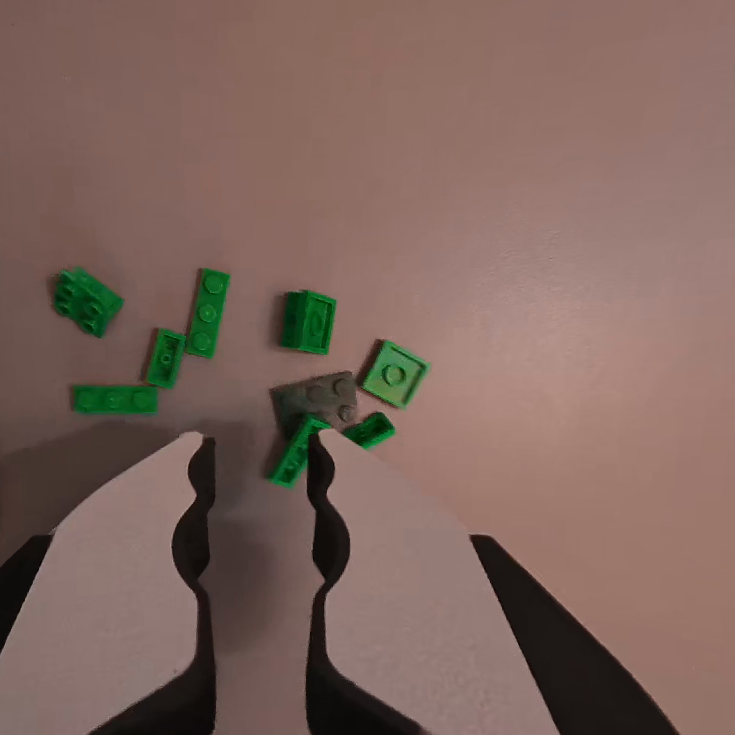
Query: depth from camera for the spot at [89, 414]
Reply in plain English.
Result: The camera is 15.7 centimeters from the spot at [89, 414].
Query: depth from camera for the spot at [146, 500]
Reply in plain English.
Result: The camera is 9.4 centimeters from the spot at [146, 500].
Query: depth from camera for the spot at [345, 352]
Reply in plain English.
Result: The camera is 17.6 centimeters from the spot at [345, 352].
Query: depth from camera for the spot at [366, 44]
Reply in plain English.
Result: The camera is 17.5 centimeters from the spot at [366, 44].
